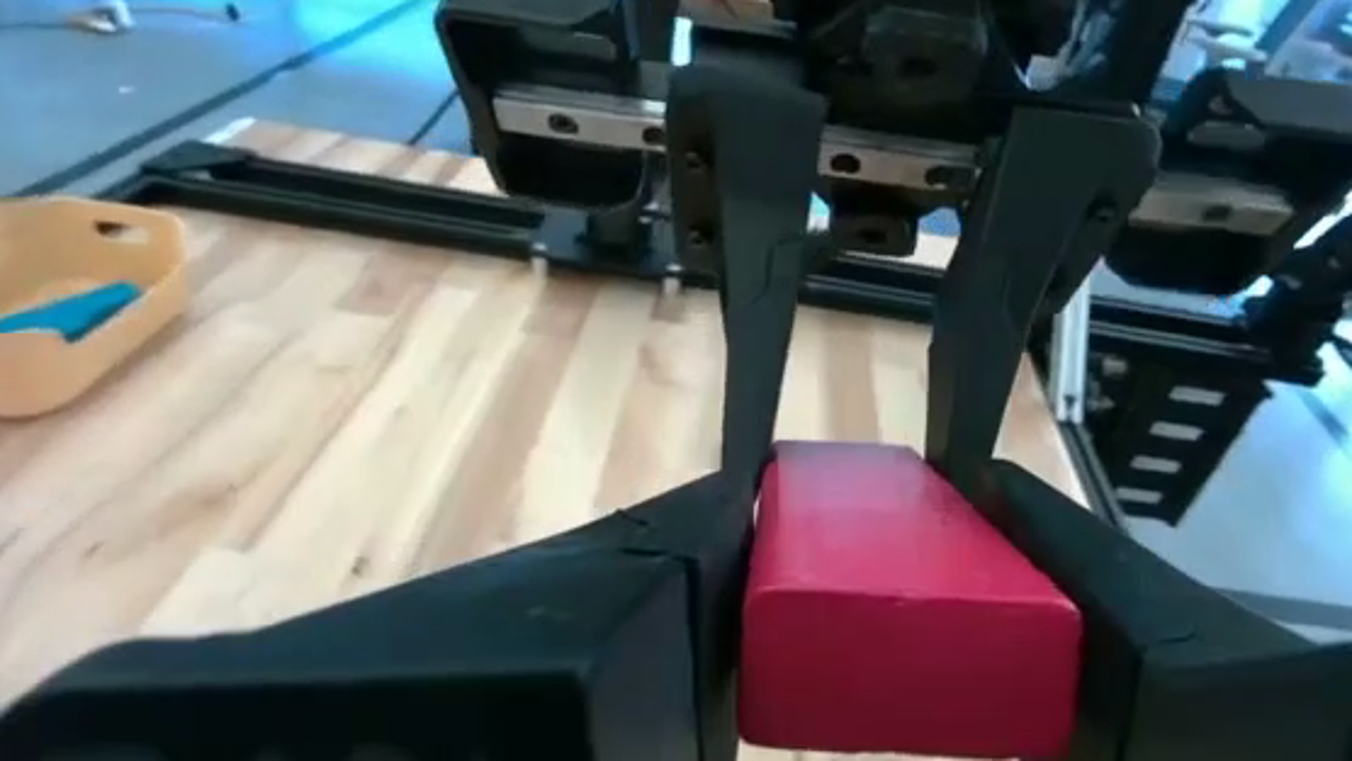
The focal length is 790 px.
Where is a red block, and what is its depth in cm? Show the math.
Position in the image: (910, 638)
Edge pixels: (747, 592), (1077, 610)
Apparent size = sqrt((1077 - 747)^2 + (610 - 592)^2) = 330 px
Physical size: about 2.9 cm
Depth = focal length * physical size / apparent size = 790 * 2.9 / 330 = 6.9 cm
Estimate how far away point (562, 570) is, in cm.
6.3
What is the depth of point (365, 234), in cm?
63.9
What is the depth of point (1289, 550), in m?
1.698
